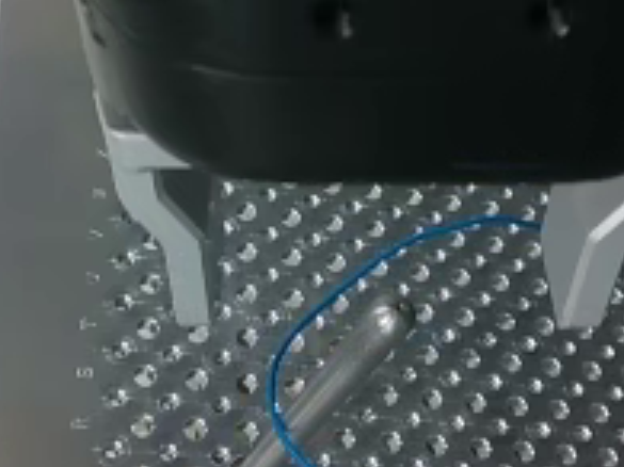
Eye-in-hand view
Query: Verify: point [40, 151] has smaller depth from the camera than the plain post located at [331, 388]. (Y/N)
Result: N
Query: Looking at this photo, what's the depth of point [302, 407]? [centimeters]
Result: about 28.5 centimeters
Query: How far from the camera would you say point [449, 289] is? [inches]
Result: about 17.2 inches
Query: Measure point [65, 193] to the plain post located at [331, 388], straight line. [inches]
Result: about 7.1 inches
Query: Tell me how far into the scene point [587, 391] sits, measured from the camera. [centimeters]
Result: about 43.1 centimeters
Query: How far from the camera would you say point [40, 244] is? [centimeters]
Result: about 38.7 centimeters
